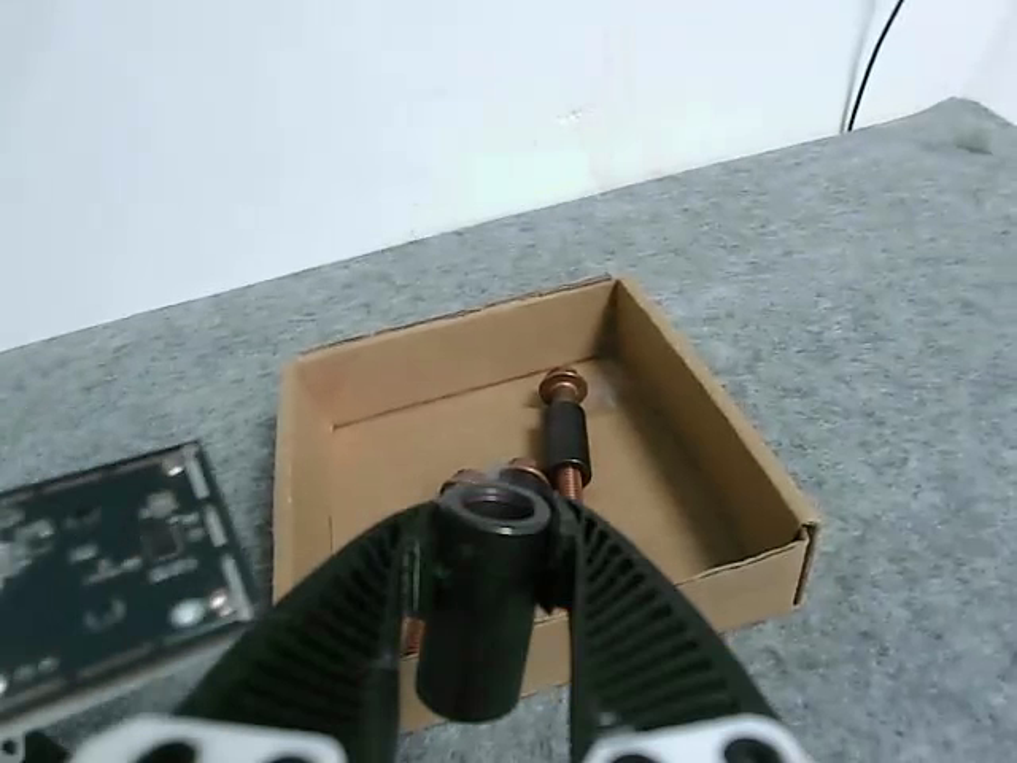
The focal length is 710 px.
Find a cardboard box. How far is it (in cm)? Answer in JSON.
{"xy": [386, 412], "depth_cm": 32.1}
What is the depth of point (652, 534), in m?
0.248
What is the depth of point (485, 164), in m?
0.448
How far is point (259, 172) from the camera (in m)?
0.407
